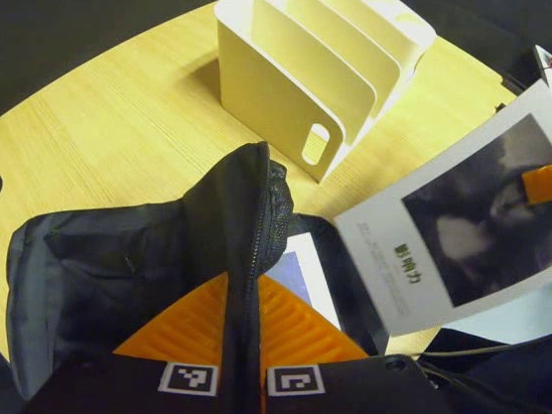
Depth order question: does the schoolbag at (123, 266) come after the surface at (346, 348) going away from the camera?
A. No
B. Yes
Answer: B
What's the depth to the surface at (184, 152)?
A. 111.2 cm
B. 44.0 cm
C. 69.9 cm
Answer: B
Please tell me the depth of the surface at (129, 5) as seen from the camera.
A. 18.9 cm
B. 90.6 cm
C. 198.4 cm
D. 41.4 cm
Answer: D
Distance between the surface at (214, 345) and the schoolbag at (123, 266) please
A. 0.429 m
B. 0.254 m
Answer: B
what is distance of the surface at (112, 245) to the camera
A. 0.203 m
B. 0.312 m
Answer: B
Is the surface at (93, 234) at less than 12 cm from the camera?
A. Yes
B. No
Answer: B
